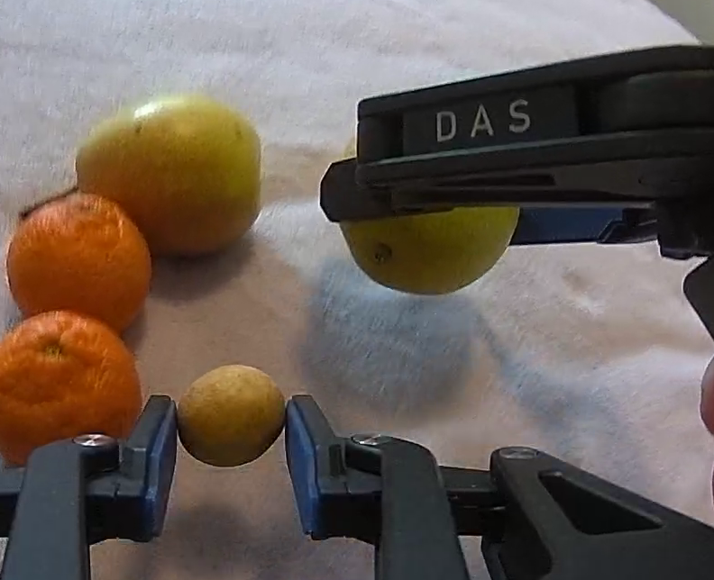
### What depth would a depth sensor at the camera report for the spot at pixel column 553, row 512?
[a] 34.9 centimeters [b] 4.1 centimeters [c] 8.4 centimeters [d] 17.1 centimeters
c

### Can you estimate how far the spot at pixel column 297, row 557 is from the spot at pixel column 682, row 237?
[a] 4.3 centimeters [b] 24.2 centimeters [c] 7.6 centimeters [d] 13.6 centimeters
d

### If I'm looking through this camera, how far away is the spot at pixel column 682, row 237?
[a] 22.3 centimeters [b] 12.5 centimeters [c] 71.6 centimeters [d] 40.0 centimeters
b

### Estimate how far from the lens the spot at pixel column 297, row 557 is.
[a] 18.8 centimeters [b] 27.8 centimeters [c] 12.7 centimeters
a

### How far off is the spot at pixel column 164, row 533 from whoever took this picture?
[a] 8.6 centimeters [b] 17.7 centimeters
b

